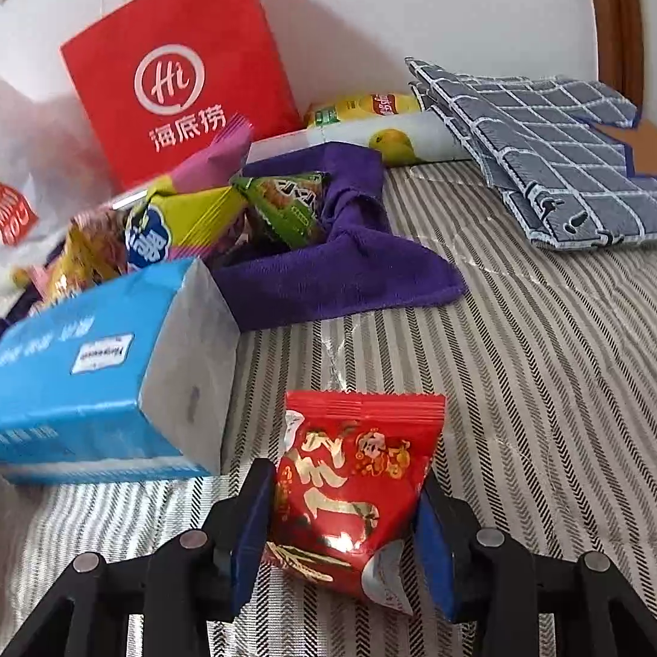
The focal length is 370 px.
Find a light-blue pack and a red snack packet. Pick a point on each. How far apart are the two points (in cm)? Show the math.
Light-blue pack: at (112, 383), depth ≈ 10.4 cm
Red snack packet: at (354, 465), depth ≈ 10.0 cm
Gap in the image plane ≈ 8.0 cm
Depth gap = 10.4 - 10.0 = 0.4 cm
Total distance = √(gap in the image plane² + depth gap²) = √(8.0² + 0.4²) = 8.0 cm
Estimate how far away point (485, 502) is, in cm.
11.4
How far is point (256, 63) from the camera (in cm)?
26.3
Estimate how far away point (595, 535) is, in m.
0.095
